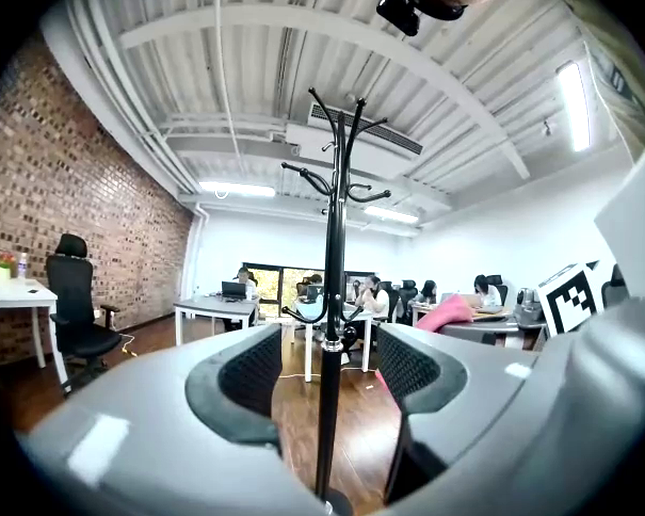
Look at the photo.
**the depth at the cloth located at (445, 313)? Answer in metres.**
0.16 meters, roughly.

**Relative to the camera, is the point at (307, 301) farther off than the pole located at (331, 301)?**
yes

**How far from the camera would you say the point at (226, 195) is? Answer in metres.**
2.86 meters, roughly.

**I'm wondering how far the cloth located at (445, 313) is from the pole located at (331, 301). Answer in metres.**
I'd say 0.25 meters.

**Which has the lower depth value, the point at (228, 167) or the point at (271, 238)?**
Should be the point at (228, 167).

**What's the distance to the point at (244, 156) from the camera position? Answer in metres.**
Looks like 1.86 meters.

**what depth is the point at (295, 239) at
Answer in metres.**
3.94 meters, roughly.

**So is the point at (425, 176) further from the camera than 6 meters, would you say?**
no

